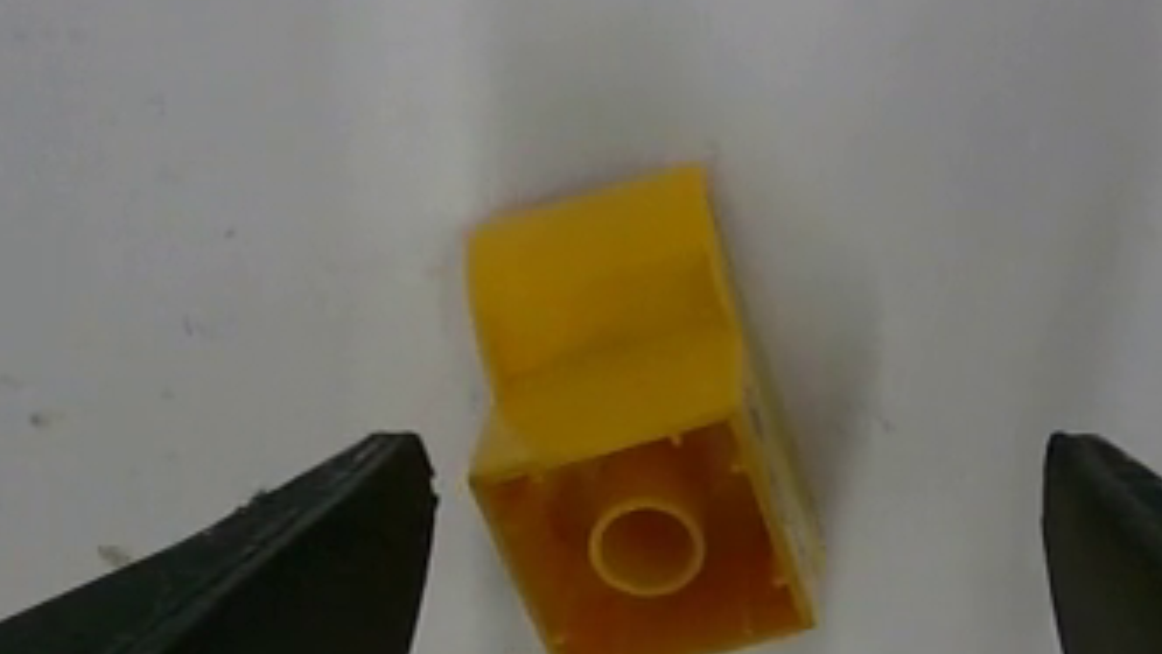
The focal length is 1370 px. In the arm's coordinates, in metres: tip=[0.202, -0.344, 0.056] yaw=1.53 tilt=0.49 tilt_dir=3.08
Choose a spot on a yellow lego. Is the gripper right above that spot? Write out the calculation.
Yellow lego: at (635, 477)
Going straight down, the gripper lands at: (726, 446)
Offset right in the picture ≈ -0.010 m
Offset up in the picture ≈ -0.004 m
Picture right, in the arm's axes = (cos(yaw), sin(yaw)) = (cos(1.53), sin(1.53)) = (0.041, 0.999)
Picture up, in the arm's axes = (-sin(yaw), cos(yaw)) = (-0.999, 0.041)
Move = offset right * picture right + offset up * picture up = -0.010 * (0.041, 0.999) + (-0.004) * (-0.999, 0.041) = (0.004, -0.010) m
Target = tip + move = (0.202, -0.344) + (0.004, -0.010) = (0.206, -0.354) m
Distance to move = sqrt(0.004^2 + (-0.010)^2) = 0.011 m
Lined up (within 0.02 m)? 0.011 < 0.02, so yes
